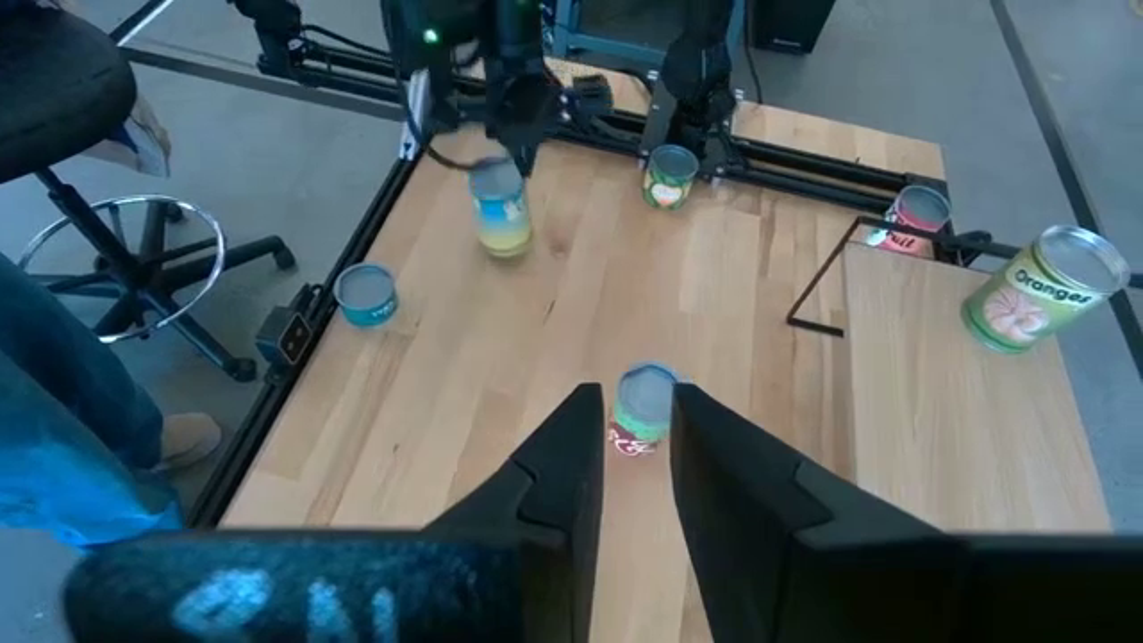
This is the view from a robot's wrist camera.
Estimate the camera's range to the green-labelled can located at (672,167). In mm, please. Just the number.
751

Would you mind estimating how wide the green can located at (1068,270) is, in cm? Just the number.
6.7

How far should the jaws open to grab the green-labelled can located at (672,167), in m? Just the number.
0.060

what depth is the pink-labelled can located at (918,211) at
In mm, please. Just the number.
726

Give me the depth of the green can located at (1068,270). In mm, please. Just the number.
446

